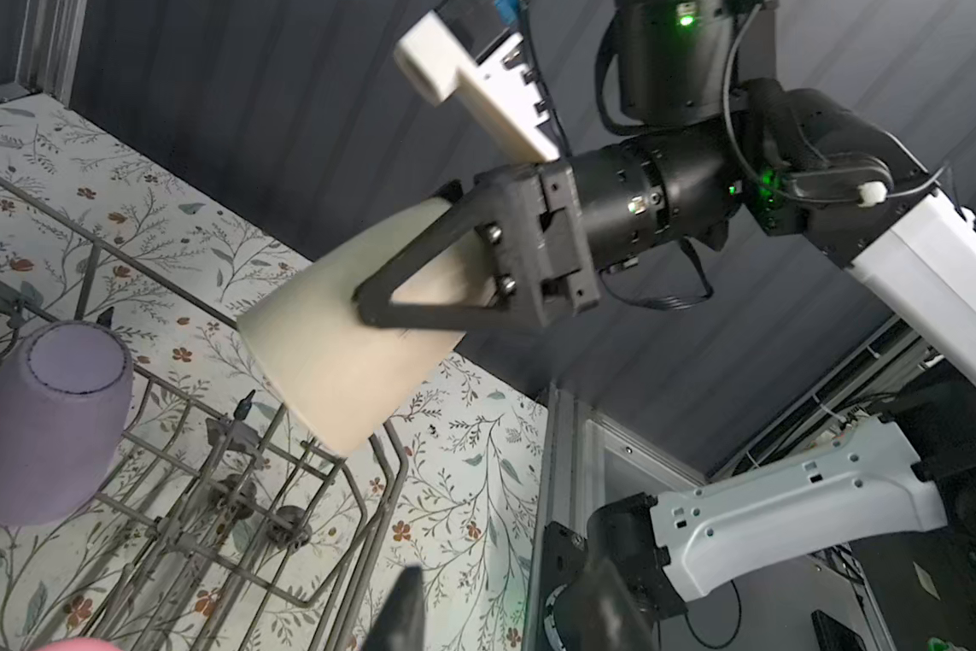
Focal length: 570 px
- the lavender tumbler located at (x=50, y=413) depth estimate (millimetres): 299
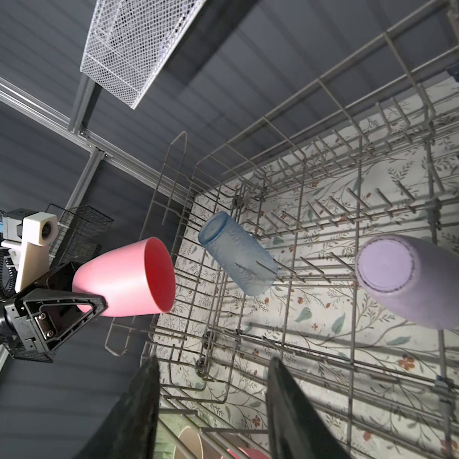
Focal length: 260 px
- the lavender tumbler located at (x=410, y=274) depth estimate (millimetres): 199
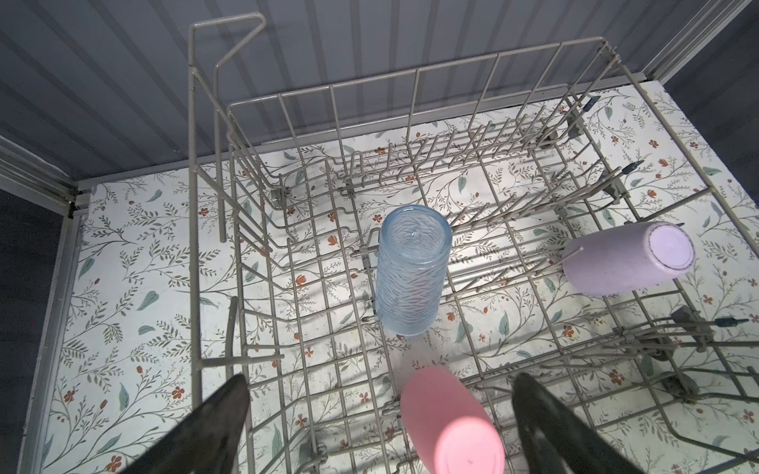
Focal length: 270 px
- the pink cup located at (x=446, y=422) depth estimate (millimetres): 219
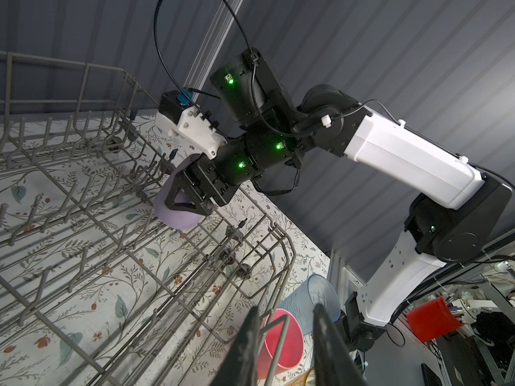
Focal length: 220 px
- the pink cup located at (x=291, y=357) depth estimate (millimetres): 349
